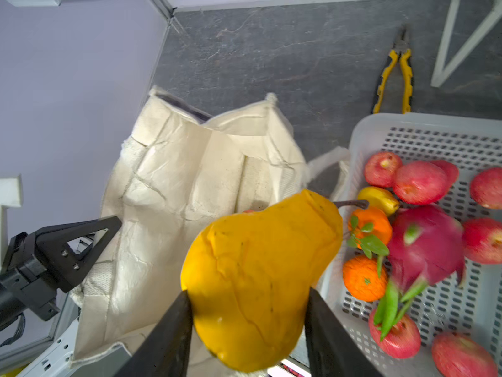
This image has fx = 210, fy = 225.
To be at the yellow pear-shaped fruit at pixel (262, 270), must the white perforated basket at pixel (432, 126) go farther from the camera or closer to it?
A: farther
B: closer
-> B: closer
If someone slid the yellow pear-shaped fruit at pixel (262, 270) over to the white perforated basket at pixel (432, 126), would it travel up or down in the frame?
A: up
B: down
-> A: up
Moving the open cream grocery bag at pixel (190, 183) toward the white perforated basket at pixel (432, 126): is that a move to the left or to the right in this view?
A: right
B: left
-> A: right
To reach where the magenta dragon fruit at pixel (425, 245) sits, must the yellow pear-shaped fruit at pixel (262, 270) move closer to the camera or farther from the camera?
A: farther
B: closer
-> A: farther
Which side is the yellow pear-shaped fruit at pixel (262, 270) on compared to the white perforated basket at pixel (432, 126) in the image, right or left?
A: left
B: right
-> A: left
